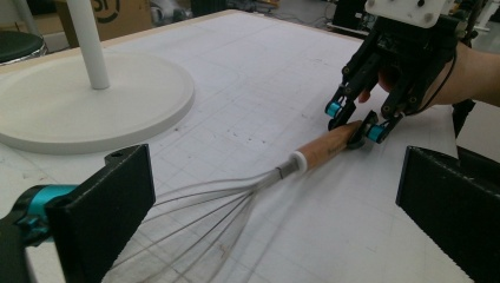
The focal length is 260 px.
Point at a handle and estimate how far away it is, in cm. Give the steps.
Position in the image: (318, 151)
Edges: (323, 134), (335, 155)
Size in the image = sqrt((335 - 323)**2 + (155 - 134)**2) = 24 px
True size ~ 2.1 cm
Depth = focal length * true size / size in the image = 260 * 2.1 / 24 = 22.8 cm
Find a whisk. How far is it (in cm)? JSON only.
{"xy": [177, 250], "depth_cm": 15.8}
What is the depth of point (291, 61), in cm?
43.9
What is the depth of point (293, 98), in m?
0.339
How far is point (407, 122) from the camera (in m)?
0.321
